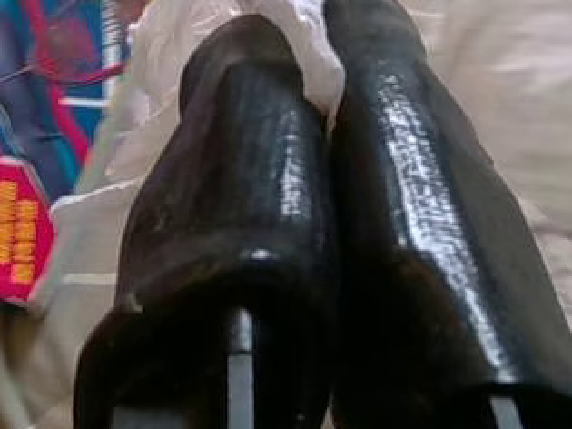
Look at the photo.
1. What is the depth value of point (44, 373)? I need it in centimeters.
23.8 cm, roughly.
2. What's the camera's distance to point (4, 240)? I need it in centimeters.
It's about 24.0 cm away.
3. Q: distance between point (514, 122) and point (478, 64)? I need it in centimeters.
It comes to 2.8 cm.
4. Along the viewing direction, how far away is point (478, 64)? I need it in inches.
10.7 in or so.
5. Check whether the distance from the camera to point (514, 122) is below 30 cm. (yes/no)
yes
